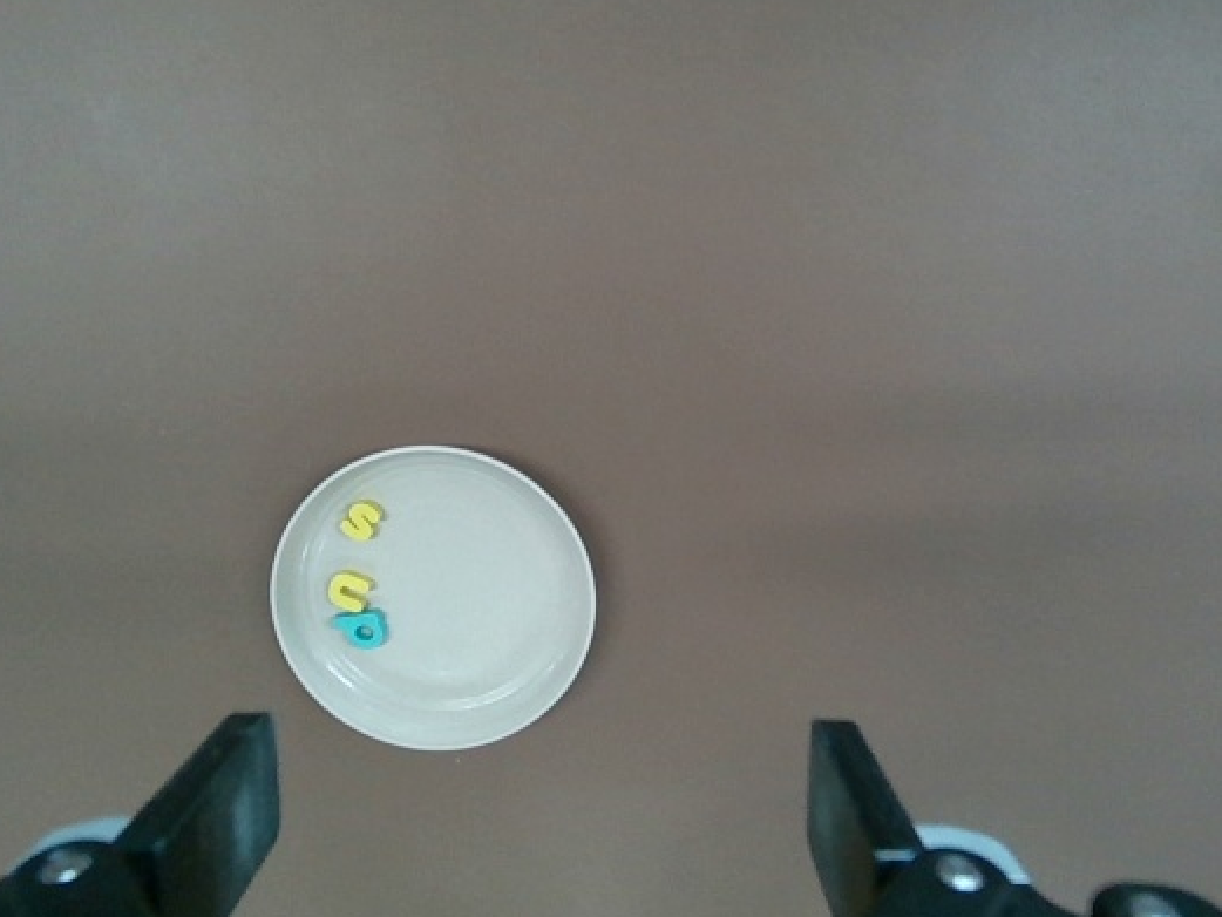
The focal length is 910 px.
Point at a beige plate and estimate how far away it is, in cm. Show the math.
Position in the image: (477, 615)
Opposite edges: (270, 598), (594, 598)
Size in pixels = 594 - 270 = 324 px
Real size ~ 19.8 cm
Depth = focal length * real size / size in pixels = 910 * 19.8 / 324 = 55.6 cm
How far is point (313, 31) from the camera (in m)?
0.514
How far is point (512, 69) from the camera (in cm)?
51.9
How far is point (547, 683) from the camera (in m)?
0.572
